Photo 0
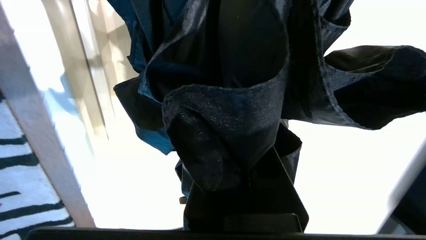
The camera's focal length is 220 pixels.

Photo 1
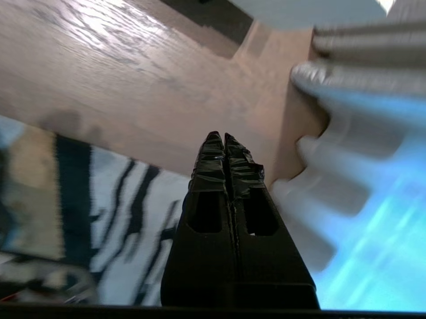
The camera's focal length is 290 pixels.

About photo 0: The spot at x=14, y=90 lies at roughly 49.8 cm from the camera.
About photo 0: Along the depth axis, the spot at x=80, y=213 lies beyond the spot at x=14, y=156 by 15.9 cm.
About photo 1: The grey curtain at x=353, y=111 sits 85.5 cm from the camera.
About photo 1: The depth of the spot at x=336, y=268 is 83.6 cm.
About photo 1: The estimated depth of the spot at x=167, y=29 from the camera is 70.4 cm.
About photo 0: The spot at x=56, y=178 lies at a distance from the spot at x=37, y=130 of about 16.9 cm.
